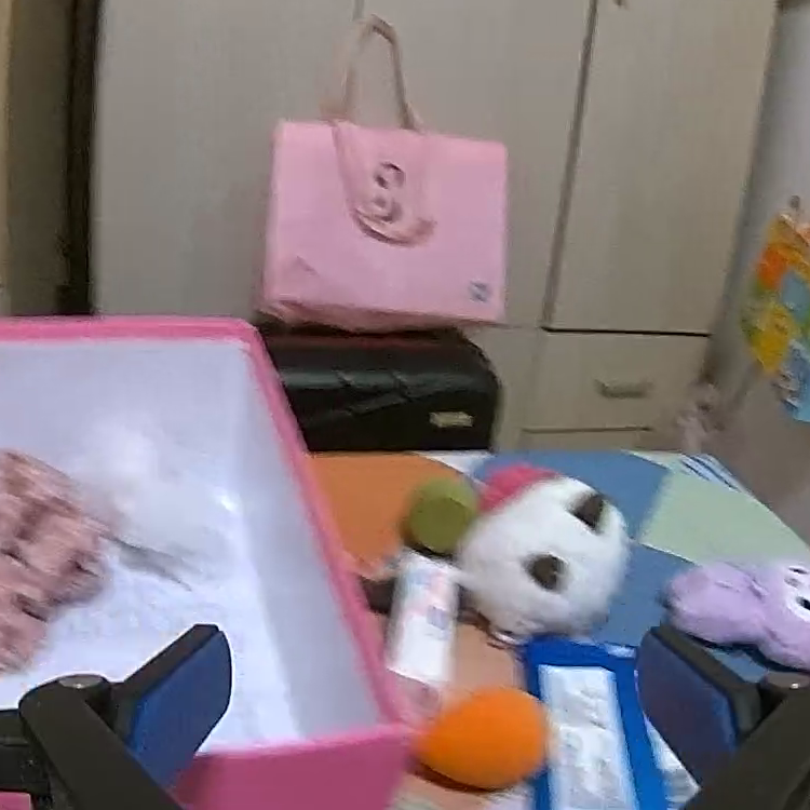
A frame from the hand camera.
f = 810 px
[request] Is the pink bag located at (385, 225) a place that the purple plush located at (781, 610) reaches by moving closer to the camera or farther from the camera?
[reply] farther
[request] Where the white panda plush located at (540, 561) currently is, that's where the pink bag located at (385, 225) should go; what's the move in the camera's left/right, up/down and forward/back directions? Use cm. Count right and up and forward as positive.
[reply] [+10.5, -34.3, -66.3]
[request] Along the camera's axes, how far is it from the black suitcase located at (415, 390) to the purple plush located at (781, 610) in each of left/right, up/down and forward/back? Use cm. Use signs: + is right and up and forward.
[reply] [+19.4, -15.7, -64.8]
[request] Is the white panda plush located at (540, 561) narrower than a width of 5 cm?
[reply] nope
